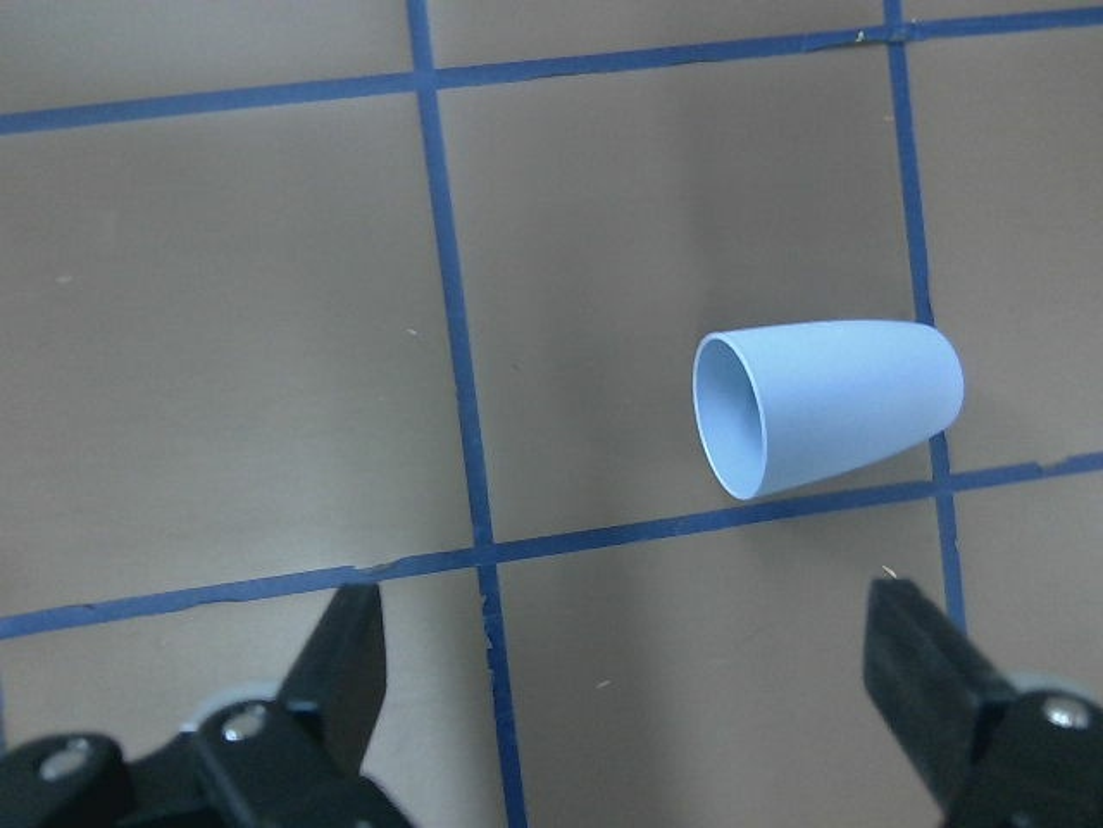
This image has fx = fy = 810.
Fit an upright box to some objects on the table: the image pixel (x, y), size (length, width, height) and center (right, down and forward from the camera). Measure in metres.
light blue cup: [779, 407]; [0.110, 0.074, 0.076]; [0.129, -0.009, 0.376] m

